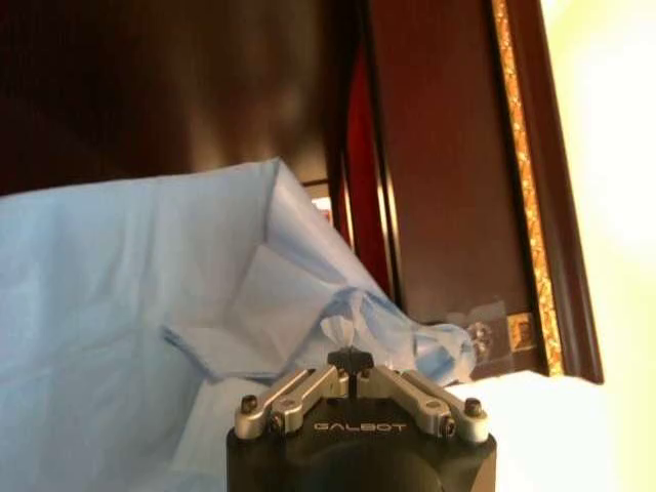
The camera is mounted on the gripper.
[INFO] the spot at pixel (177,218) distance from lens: 313mm
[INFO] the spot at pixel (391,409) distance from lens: 144mm
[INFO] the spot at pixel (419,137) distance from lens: 336mm
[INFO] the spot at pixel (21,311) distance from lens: 284mm
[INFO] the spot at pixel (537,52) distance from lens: 329mm
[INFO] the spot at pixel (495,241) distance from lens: 327mm
